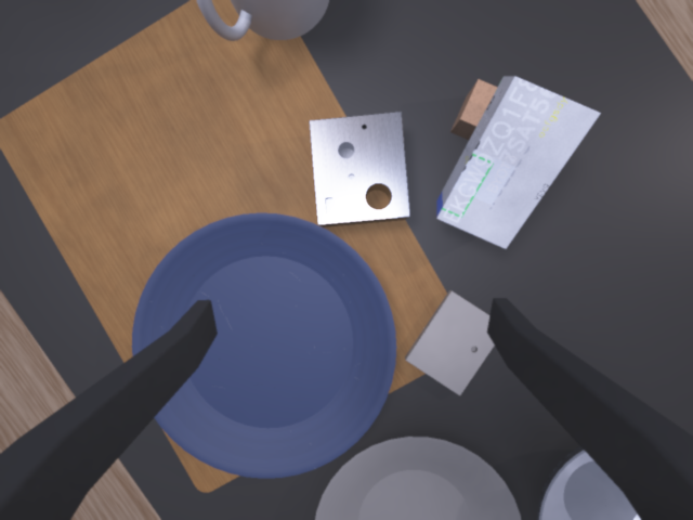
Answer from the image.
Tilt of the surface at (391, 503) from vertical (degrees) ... 90°
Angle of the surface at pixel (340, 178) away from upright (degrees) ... 90°
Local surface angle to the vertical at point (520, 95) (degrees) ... 62°
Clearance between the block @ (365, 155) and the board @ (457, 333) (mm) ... 77 millimeters
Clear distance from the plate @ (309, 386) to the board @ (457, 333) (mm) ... 14 millimeters
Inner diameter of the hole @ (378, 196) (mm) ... 23 millimeters
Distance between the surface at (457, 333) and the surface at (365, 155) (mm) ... 176 millimeters
